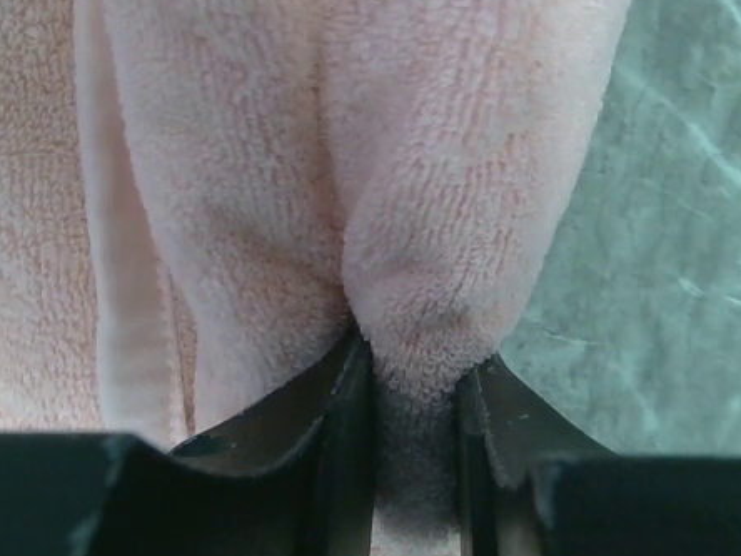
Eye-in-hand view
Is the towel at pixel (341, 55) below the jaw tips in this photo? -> No.
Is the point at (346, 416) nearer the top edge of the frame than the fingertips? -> No.
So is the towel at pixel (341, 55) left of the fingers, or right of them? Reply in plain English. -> Left, that's it.
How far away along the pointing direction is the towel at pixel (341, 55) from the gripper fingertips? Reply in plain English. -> 1.2 centimetres.
